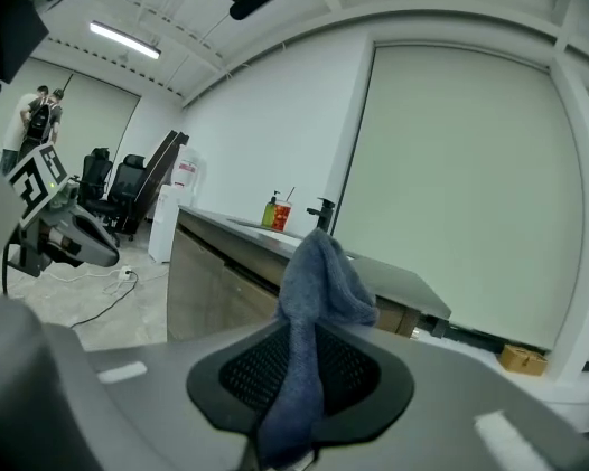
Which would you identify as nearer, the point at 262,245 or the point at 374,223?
the point at 262,245

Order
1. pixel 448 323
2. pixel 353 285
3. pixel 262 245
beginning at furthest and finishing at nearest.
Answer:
pixel 448 323 > pixel 262 245 > pixel 353 285

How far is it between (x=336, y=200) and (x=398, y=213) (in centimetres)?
35.9

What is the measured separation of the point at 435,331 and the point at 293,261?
0.995 metres

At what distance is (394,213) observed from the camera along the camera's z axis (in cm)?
78.0

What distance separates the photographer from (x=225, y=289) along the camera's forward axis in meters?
0.381

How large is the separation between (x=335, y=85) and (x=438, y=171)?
2.743 feet

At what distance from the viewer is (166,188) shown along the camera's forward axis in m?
1.493

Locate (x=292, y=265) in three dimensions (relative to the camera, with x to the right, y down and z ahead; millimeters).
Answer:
(-1, 20, 108)

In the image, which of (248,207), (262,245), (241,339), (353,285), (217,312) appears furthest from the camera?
(248,207)

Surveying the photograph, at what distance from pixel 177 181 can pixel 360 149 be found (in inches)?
67.95

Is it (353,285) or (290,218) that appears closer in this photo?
(353,285)

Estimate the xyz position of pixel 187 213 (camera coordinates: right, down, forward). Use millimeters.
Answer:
(-384, -81, 551)

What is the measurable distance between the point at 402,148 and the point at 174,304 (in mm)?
1340

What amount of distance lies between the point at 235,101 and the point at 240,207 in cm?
131.5

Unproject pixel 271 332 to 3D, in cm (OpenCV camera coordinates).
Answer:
(-1.3, 5.1, 8.0)

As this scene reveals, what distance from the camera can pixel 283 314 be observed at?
0.322ft

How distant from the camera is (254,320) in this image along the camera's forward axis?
315mm

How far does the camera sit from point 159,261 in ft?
4.979

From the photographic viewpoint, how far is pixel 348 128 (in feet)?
2.833

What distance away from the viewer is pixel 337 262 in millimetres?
102

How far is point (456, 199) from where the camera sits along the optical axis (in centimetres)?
60.0

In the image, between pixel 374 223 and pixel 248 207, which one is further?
pixel 248 207
